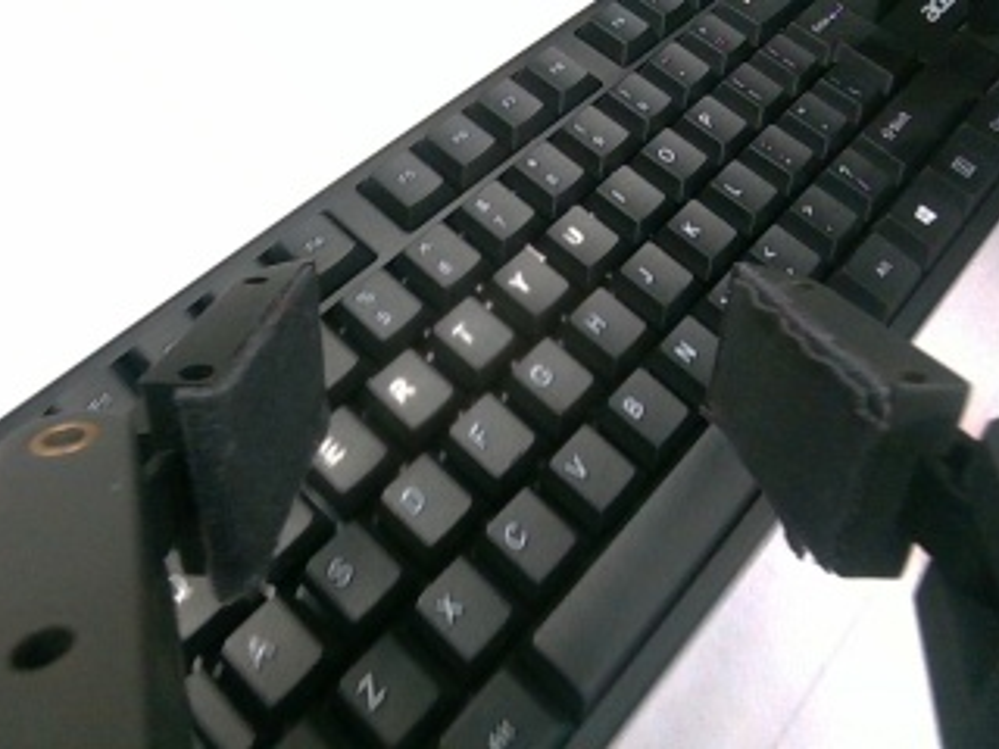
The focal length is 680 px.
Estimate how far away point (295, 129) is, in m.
0.198
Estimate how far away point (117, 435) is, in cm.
7.5
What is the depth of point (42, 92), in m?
0.198
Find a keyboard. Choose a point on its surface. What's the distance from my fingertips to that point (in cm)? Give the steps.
Where the fingertips would meet: pixel (504, 345), depth ≈ 10.8 cm
Keyboard: pixel (691, 138), depth ≈ 17.9 cm
Ahead = object depth - fingertip depth = 17.9 - 10.8 = 7.1 cm
Right of the fingertips ≈ 5.3 cm
Down from the fingertips ≈ -5.8 cm
Straight-line distance = √(ahead² + right² + down²) = √(7.1² + 5.3² + (-5.8)²) = 10.6 cm
